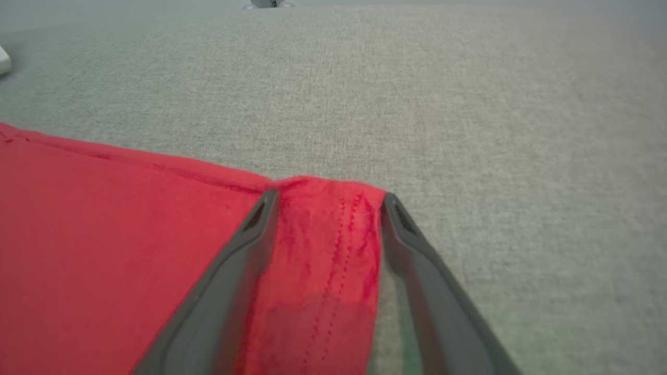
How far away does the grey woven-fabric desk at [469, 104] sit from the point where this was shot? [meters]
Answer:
approx. 0.128 meters
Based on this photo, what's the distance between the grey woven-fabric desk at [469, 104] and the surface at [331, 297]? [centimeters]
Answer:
approx. 11.3 centimeters
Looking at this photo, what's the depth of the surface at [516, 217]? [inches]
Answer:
approx. 3.7 inches
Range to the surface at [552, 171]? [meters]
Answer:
approx. 0.106 meters
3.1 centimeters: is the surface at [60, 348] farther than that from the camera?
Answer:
yes
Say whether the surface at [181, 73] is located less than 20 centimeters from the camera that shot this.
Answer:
yes
